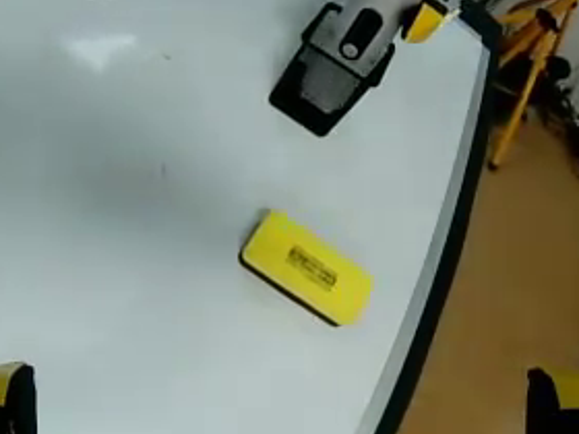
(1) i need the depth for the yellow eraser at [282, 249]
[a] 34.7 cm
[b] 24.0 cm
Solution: a
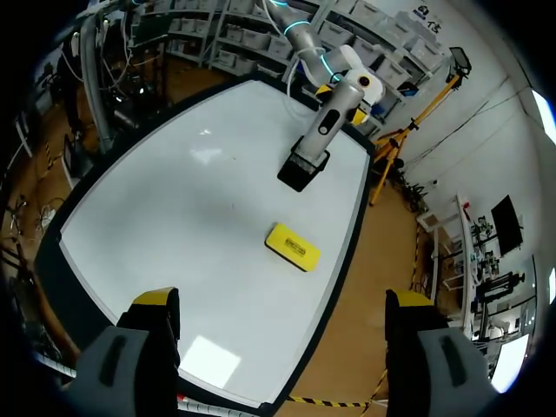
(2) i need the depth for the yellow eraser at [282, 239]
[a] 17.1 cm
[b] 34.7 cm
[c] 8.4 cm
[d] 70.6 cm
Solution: b
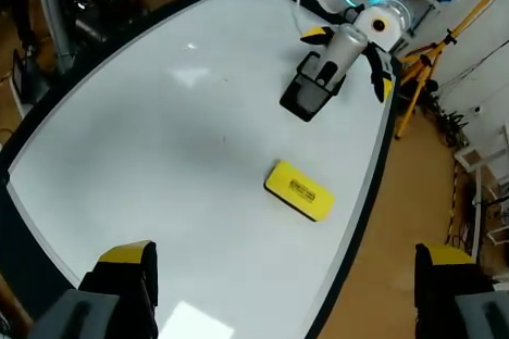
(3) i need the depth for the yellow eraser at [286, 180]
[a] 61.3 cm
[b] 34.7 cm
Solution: b
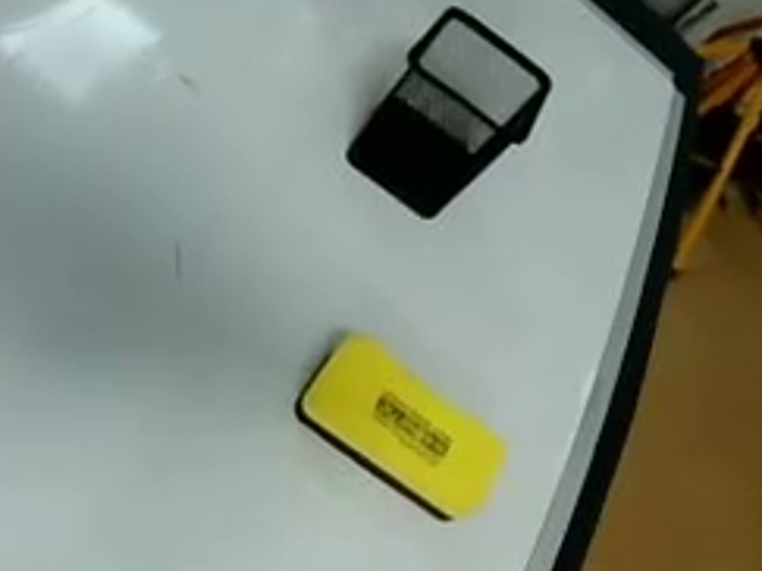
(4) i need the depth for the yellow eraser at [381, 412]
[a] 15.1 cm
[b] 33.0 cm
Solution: b
